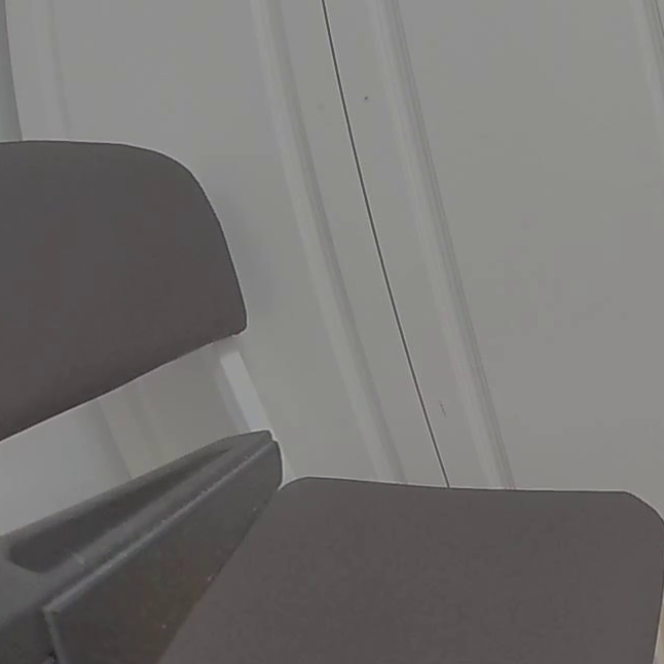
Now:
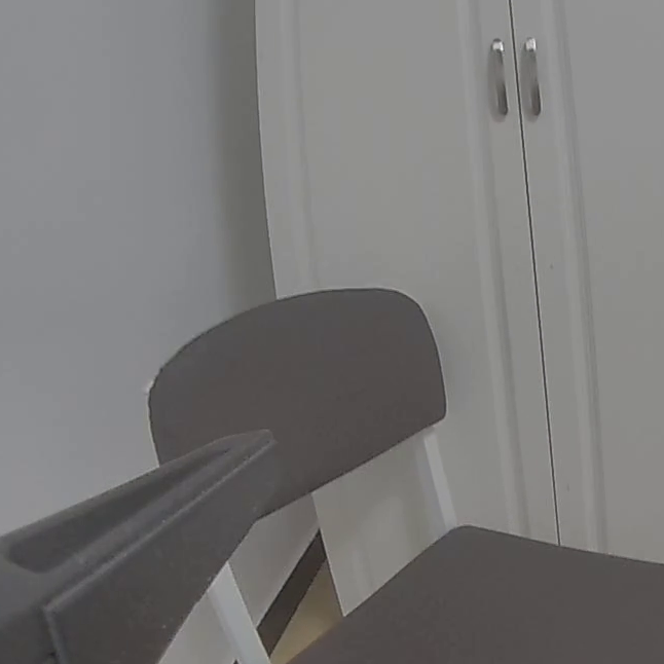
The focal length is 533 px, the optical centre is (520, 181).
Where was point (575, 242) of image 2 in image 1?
[395, 60]
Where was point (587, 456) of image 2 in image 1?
[461, 361]
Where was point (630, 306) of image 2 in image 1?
[483, 140]
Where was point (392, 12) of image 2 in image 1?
out of view
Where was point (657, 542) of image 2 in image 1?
[580, 466]
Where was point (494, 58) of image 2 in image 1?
out of view
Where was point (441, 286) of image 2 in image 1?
[227, 148]
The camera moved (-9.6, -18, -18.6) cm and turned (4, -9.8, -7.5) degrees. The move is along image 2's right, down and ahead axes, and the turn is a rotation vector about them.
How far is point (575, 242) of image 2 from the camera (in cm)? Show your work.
Match in image 1: (395, 60)
Lens distortion: small
Without the rotation = (395, 60) rotated by (-4, 9.8, 7.5) degrees = (503, 92)
Shift in y = 92 - 242 = -150 px
Pixels from centre = 92 - 181 = -89 px
Depth = (focal length * move down - pixels from centre * move ahead) / shift = (533 * (-18) - (-89) * (-18.6)) / (-150) = (-9594 - 1655.4) / (-150) = -11249.4 / (-150) = 75.0 cm
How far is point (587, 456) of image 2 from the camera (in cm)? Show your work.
Match in image 1: (461, 361)
Lens distortion: too large to triangulate
Depth: about 74.4 cm
